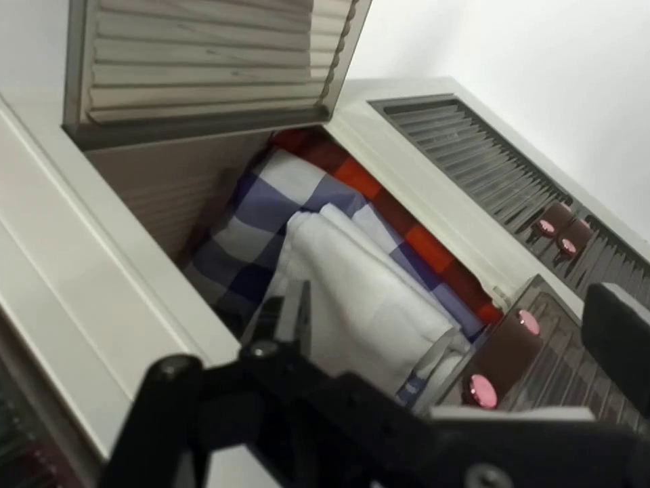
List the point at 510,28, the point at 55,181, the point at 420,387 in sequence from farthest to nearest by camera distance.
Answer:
the point at 510,28
the point at 420,387
the point at 55,181

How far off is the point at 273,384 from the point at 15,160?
0.592ft

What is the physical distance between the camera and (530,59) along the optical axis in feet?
1.927

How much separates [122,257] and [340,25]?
25.3cm

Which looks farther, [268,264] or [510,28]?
[510,28]

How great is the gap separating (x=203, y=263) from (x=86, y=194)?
9.23 inches

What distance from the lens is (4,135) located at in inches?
9.03

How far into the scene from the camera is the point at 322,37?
368 millimetres

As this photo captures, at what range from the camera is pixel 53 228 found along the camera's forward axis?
0.671 ft

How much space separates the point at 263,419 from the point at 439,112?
51.6cm

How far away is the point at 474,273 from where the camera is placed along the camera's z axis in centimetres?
35.3

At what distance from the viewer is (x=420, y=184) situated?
40.5 cm

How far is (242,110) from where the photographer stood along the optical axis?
352 mm

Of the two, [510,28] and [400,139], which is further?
[510,28]

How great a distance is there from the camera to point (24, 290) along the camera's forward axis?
0.180 m

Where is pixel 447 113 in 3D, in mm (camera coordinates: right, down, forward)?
(144, -154, 580)

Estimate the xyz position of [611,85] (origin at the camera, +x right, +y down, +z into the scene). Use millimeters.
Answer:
(322, -177, 542)

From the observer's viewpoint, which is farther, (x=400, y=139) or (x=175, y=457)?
(x=400, y=139)

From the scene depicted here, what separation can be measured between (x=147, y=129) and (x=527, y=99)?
483 mm

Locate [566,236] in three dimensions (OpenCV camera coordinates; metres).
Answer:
(0.223, -0.007, 0.449)

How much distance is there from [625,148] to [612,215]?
0.077 m

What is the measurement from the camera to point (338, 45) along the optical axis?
383 mm

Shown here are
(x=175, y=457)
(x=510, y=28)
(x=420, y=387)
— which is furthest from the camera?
(x=510, y=28)
